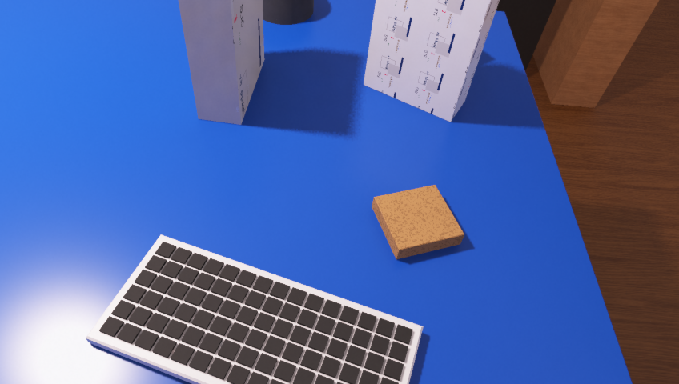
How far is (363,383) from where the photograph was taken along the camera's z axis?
0.466 m

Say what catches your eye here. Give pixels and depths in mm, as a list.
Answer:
- box [416,222]: 590 mm
- keyboard [248,326]: 496 mm

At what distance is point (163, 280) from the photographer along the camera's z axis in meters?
0.518

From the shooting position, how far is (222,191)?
62.3cm

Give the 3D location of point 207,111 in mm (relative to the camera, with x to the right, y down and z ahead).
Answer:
(-181, -110, 691)

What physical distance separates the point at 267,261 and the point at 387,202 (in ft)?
0.522

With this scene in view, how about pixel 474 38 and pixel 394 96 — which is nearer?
pixel 474 38

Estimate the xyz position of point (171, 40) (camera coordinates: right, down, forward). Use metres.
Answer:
(-0.273, -0.247, 0.821)

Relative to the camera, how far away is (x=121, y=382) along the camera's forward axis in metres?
0.465

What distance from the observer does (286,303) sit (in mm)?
512

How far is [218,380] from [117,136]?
37.2 cm

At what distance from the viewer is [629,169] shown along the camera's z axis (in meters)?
2.087

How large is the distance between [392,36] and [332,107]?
13.2 centimetres

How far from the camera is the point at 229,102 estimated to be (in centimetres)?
67.4

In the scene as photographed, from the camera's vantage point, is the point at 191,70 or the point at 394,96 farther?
the point at 394,96

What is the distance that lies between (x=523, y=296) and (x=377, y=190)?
8.37 inches

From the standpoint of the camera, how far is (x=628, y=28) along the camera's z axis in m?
2.026

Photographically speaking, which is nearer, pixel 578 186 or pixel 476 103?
pixel 476 103
